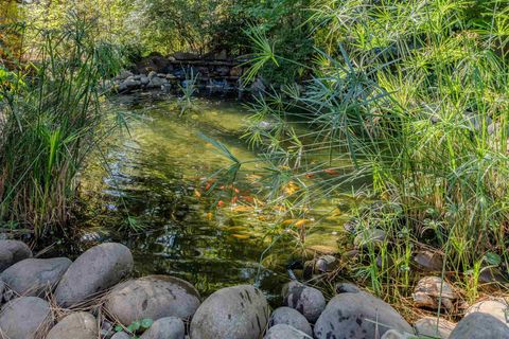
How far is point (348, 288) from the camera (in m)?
2.20
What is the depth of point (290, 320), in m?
1.87
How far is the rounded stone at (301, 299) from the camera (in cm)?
201.0
